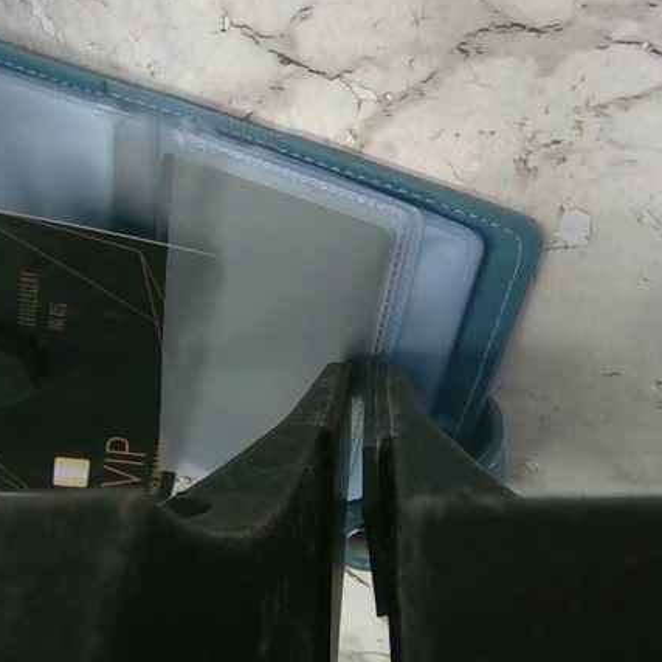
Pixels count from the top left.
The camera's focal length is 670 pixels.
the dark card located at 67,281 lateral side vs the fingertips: left
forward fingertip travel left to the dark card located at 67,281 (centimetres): 2
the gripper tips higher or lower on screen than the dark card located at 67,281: lower
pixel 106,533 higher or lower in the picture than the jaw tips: lower
